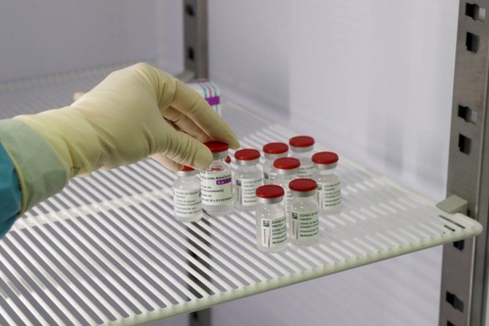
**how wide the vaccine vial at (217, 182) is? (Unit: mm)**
about 22 millimeters

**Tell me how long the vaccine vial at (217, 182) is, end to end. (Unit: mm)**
about 52 millimeters

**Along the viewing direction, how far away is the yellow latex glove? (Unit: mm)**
about 862 millimeters

